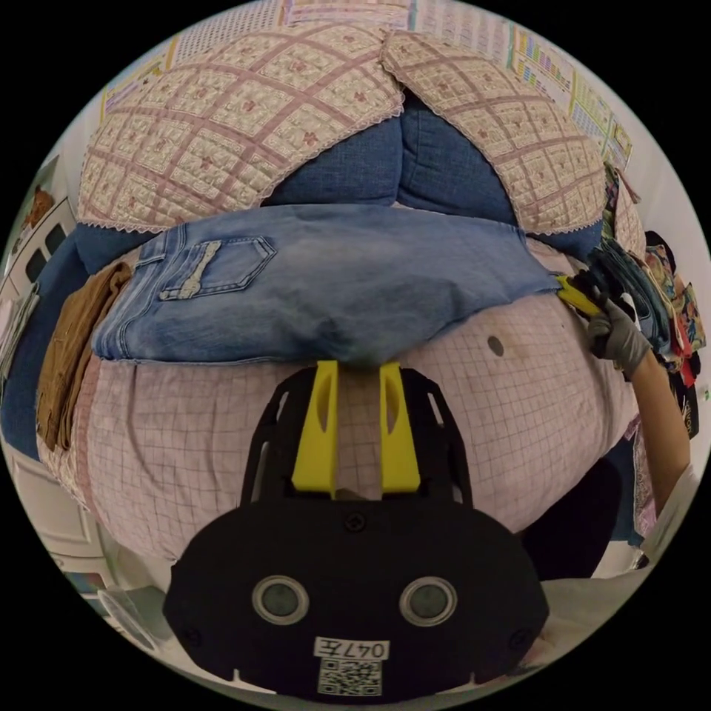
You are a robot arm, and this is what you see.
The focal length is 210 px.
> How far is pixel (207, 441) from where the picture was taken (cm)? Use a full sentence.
The distance between the lens and pixel (207, 441) is 18.7 centimeters.
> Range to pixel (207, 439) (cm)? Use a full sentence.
From where the picture was taken, pixel (207, 439) is about 18.8 centimeters away.
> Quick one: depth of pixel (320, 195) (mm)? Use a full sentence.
Looking through the camera, pixel (320, 195) is about 473 millimeters away.
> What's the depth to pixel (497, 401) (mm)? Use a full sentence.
From where the picture was taken, pixel (497, 401) is about 224 millimeters away.
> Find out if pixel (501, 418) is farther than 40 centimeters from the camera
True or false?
False
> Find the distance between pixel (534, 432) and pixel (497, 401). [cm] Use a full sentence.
The distance of pixel (534, 432) from pixel (497, 401) is about 8.6 centimeters.
